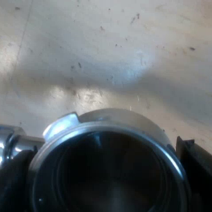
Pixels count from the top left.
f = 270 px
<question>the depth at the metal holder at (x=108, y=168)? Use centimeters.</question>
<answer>I'd say 12.8 cm.</answer>
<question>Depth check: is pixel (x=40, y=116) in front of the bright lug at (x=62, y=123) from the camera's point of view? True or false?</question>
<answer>False</answer>
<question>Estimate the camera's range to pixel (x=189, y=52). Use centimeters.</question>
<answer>Looks like 22.3 cm.</answer>
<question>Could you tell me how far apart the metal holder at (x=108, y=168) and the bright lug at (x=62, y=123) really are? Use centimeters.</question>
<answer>~4.1 cm</answer>
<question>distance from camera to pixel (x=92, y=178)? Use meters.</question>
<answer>It's 0.129 m away.</answer>
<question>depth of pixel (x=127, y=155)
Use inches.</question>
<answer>It's about 5.0 in away.</answer>
